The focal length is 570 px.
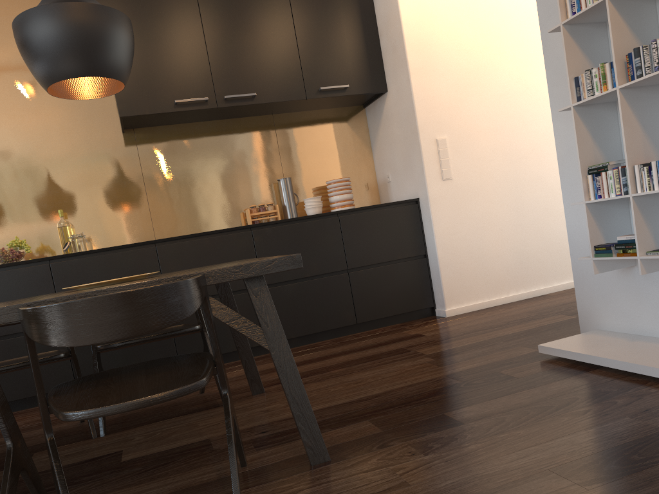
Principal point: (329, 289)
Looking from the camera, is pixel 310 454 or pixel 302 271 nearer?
pixel 310 454

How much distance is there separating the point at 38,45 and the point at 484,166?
3105 millimetres

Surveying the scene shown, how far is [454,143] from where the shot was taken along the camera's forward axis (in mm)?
4105

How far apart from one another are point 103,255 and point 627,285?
2921mm

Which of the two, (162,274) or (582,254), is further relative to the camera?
(582,254)

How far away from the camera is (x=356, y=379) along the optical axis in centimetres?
282

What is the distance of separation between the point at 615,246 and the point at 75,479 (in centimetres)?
225

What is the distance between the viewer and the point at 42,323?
4.47ft

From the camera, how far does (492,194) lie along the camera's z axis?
4219 mm

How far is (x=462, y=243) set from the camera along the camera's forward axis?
4.16 m

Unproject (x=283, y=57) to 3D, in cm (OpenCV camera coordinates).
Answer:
(-33, -167, 408)

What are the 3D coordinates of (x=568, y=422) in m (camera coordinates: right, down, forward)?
(0.76, 0.43, 1.82)

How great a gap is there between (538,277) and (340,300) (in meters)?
1.57

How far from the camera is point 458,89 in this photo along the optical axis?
410cm

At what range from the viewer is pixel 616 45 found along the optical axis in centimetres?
209

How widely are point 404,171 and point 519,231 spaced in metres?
0.98

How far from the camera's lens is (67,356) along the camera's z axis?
265cm

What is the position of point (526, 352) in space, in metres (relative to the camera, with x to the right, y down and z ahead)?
(0.96, 0.31, 2.77)

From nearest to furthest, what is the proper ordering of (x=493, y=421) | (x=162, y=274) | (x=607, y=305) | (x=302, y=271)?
(x=493, y=421) → (x=162, y=274) → (x=607, y=305) → (x=302, y=271)

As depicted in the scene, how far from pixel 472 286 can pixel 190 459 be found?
2.70 meters

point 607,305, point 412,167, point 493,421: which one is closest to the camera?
point 493,421

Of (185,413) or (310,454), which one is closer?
(310,454)

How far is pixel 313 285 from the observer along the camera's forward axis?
3969 millimetres
